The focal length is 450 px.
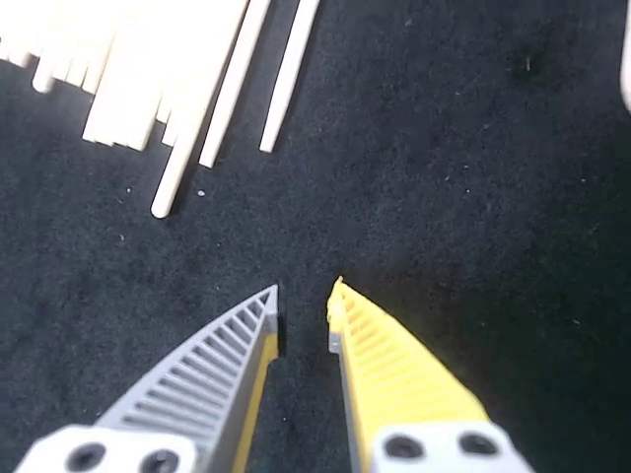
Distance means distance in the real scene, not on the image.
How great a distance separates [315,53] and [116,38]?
7.0 cm

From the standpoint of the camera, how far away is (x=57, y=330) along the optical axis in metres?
0.157

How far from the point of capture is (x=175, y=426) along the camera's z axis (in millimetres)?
82

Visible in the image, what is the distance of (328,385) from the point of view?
14.5 cm

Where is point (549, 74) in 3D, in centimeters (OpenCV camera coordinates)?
(7.6, -4.9, 14.0)

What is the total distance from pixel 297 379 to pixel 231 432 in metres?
0.061

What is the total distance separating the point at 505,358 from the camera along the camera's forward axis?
13.8cm

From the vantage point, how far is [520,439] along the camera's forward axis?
0.137 m

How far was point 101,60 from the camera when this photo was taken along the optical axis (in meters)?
0.156

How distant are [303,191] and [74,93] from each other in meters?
0.089

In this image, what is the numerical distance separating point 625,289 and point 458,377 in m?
0.056

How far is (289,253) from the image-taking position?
5.81 inches

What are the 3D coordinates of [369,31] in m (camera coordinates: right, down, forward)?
(0.021, -0.065, 0.147)

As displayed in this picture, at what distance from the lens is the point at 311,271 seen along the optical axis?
147 millimetres

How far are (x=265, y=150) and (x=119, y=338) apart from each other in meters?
0.081

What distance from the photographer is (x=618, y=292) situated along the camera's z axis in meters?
0.135

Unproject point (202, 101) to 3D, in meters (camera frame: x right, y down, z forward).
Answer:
(-0.035, -0.044, 0.152)

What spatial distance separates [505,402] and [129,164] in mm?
145
